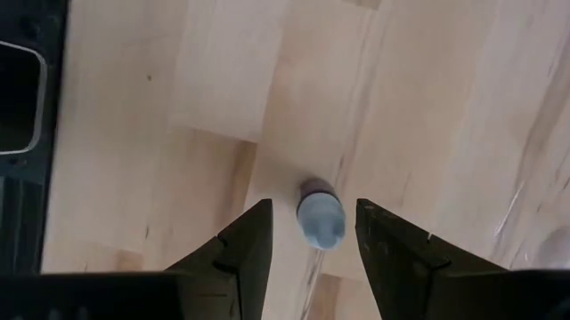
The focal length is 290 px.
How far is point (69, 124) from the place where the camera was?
132mm

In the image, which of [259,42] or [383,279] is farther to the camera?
[259,42]

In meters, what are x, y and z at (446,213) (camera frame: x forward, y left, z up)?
(0.138, -0.076, -0.025)

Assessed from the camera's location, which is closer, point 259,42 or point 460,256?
point 460,256

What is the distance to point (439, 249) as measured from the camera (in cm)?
6.6

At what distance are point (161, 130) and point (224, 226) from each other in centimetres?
5.4

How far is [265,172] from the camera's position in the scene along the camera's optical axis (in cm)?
13.5

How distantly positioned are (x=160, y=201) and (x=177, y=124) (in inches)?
1.49

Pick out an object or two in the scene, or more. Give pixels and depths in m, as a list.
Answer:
- small bottle (320, 216): 0.104 m

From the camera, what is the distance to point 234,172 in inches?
5.31

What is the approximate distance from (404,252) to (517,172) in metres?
0.11

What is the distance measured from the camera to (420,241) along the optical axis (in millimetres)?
70

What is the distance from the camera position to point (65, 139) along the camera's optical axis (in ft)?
0.43

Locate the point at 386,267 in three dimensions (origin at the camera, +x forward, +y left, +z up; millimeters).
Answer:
(79, -26, -29)

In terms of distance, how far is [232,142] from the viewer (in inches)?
5.23

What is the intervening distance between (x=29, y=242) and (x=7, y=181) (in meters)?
0.03

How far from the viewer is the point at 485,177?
13.6cm

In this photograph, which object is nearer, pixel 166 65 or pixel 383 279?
pixel 383 279
